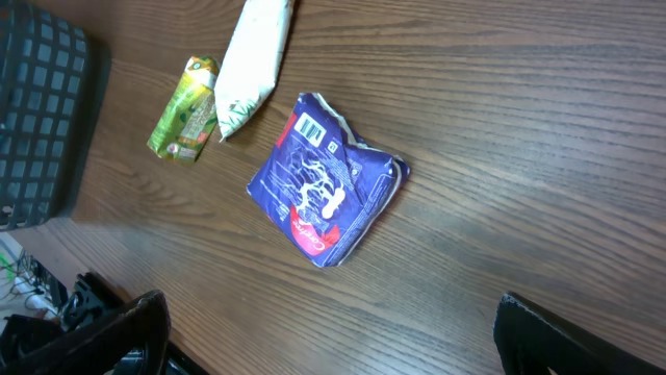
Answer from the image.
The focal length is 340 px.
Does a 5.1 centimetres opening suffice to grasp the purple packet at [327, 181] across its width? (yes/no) No.
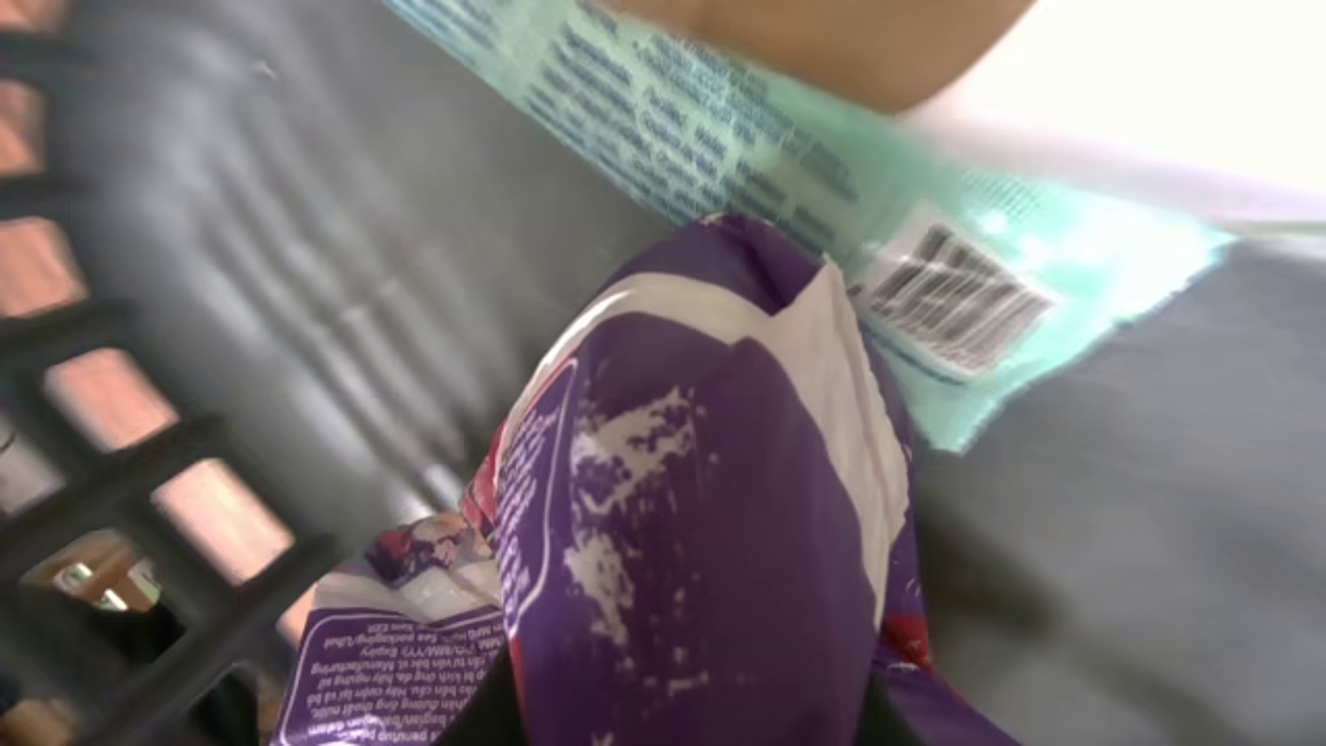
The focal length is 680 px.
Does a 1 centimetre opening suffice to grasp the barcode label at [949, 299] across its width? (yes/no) No.
